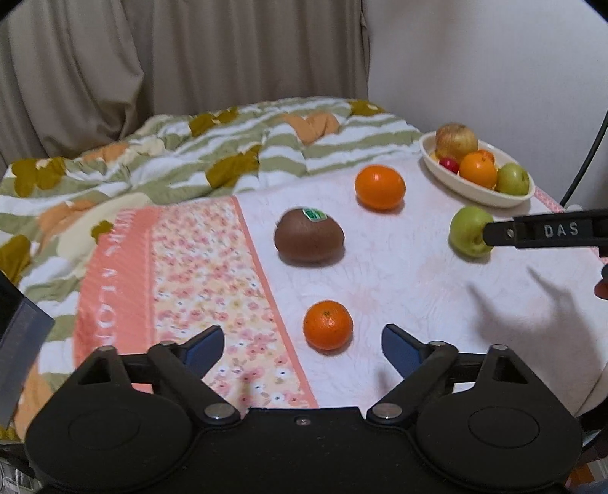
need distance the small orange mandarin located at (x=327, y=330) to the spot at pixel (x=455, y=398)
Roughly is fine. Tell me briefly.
It comes to 0.13 m.
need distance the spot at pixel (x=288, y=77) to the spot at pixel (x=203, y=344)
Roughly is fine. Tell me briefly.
It comes to 1.50 m.
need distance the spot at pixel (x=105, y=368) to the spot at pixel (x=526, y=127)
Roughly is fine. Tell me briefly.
It comes to 1.06 m.
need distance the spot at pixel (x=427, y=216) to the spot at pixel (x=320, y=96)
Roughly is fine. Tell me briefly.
It comes to 1.38 m.
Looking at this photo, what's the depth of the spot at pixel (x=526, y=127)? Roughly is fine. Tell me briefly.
Roughly 0.64 m from the viewpoint.
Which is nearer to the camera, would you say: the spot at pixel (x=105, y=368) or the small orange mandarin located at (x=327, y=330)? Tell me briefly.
The spot at pixel (x=105, y=368) is closer to the camera.
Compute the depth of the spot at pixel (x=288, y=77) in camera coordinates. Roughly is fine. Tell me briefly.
That's 1.29 m.
